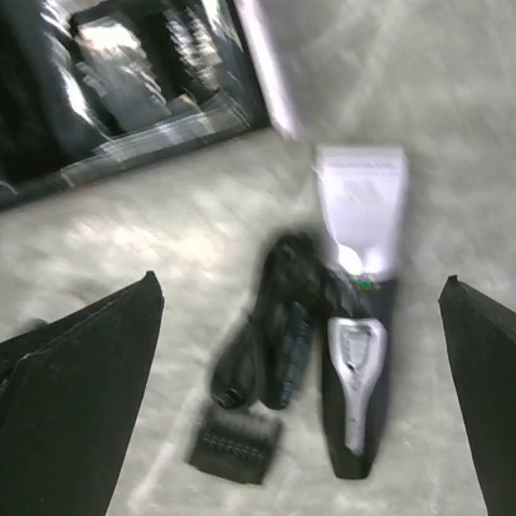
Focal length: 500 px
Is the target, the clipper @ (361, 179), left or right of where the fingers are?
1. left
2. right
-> 2.
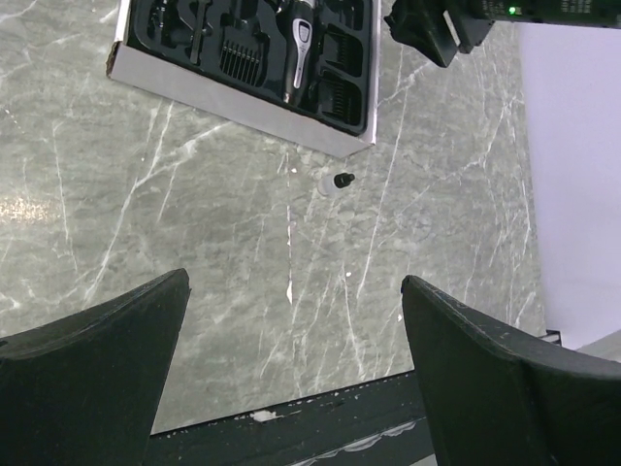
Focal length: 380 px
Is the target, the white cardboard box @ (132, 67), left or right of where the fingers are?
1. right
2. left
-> 2.
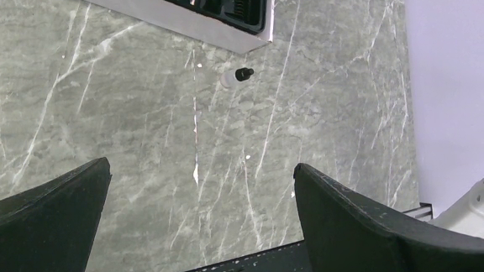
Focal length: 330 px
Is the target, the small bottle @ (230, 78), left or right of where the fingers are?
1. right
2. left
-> 1.
